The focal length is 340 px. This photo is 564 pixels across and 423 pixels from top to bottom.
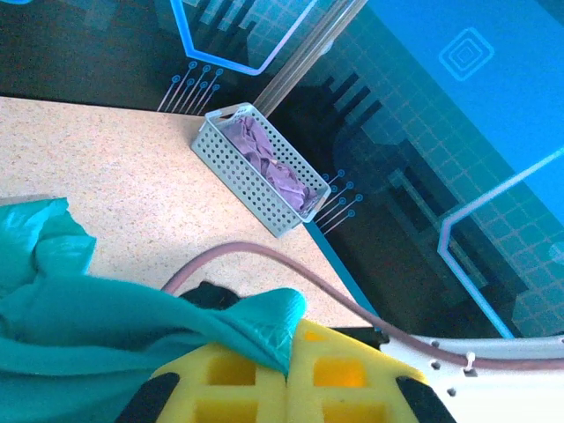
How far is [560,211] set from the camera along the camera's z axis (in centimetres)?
60.1

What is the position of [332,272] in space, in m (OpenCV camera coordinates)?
(0.116, 0.141, 0.784)

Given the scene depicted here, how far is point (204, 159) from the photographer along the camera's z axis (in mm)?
706

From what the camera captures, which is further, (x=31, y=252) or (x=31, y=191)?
(x=31, y=191)

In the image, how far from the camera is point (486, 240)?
67.2 cm

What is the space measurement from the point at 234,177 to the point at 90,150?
26.2 cm

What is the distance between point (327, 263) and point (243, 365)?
0.735m

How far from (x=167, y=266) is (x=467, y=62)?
25.66 inches

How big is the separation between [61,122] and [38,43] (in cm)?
11.4

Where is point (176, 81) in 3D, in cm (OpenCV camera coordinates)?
(-20.9, -25.8, 67.9)

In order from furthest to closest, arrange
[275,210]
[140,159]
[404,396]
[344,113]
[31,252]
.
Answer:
[344,113], [275,210], [140,159], [31,252], [404,396]

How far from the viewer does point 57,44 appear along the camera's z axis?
48.4cm

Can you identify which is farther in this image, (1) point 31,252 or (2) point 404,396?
(1) point 31,252

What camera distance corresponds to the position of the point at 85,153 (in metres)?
0.531

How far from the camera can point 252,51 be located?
0.728 meters

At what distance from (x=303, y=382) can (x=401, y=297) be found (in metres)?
0.789

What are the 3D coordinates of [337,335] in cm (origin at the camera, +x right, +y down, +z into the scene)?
(1.3, 2.9, 7.9)

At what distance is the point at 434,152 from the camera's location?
702 millimetres

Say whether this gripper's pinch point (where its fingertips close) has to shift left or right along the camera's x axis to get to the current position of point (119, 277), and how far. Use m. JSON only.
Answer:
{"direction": "left", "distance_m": 0.216}

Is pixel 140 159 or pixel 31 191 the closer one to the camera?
pixel 31 191

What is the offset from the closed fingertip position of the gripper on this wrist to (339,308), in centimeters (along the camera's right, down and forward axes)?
(12.0, 17.1, 62.6)

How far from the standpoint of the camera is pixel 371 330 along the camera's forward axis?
0.267m

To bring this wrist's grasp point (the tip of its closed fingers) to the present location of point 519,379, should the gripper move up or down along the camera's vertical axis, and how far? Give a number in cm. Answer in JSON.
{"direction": "down", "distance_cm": 8.0}

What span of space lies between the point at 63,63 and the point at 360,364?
24.27 inches

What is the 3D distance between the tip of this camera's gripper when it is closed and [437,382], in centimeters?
19.4

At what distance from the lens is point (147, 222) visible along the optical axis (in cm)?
53.1

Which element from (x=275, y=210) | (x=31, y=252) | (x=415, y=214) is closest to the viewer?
(x=31, y=252)
